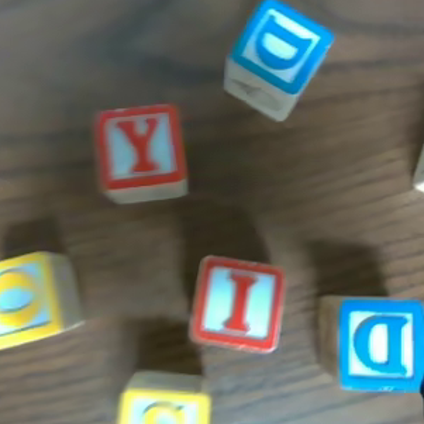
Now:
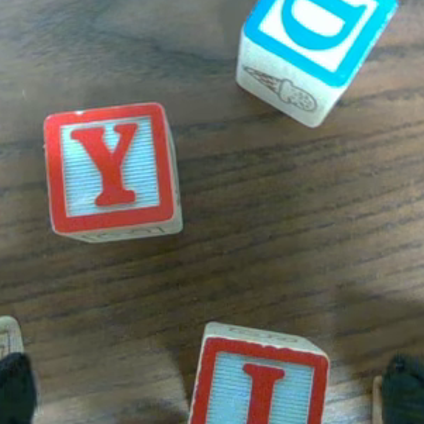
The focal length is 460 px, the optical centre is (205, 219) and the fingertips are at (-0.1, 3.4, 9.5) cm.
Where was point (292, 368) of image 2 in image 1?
[261, 276]
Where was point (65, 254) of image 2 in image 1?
[102, 212]
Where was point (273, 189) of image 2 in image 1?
[252, 165]
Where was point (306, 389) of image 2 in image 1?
[270, 290]
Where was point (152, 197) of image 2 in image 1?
[169, 167]
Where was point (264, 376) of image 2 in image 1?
[242, 282]
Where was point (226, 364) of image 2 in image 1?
[218, 273]
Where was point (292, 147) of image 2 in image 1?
[265, 135]
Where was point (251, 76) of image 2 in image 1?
[235, 85]
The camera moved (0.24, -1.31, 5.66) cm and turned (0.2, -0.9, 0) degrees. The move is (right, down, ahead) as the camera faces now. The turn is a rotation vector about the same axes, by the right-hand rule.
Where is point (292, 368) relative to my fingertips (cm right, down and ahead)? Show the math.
Match in image 1: (261, 276)
Lens distortion: small
With the camera's turn undone = (261, 276) rotated by (-0.2, 0.9, 0) degrees = (268, 278)
Shift in y = 278 − 368 = -90 px
Pixels from centre = 278 − 219 = 59 px
Depth = (focal length × move down − pixels from centre × move ahead) / shift = (460 × (-1.31) − 59 × 5.66) / (-90) = (-602.6 − 333.94) / (-90) = -936.54 / (-90) = 10.4 cm
Right of the camera = (x − centre x) × depth / focal length = (292 − 205) × 10.4 / 460 = 2.0 cm
Down from the camera = (y − centre y) × depth / focal length = (368 − 219) × 10.4 / 460 = 3.4 cm
From the fingertips = (right, down, depth) − fingertips = (2.0, 3.4, 10.4) − (-0.1, 3.4, 9.5) = (2.1, 0.0, 0.9) cm
Between the fingers? maybe
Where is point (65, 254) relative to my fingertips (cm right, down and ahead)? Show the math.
Match in image 1: (102, 212)
Lens distortion: small
With the camera's turn undone = (102, 212) rotated by (-0.2, 0.9, 0) degrees = (110, 214)
Shift in x = 110 − 65 = 45 px
Pixels from centre = 110 − 205 = -95 px
Depth = (focal length × move right − pixels from centre × move ahead) / shift = (460 × 0.24 − (-95) × 5.66) / 45 = (110.4 − (-537.7)) / 45 = 648.1 / 45 = 14.4 cm
Right of the camera = (x − centre x) × depth / focal length = (65 − 205) × 14.4 / 460 = -4.4 cm
Down from the camera = (y − centre y) × depth / focal length = (254 − 219) × 14.4 / 460 = 1.1 cm
From the fingertips = (right, down, depth) − fingertips = (-4.4, 1.1, 14.4) − (-0.1, 3.4, 9.5) = (-4.3, -2.3, 4.9) cm
Between the fingers? no
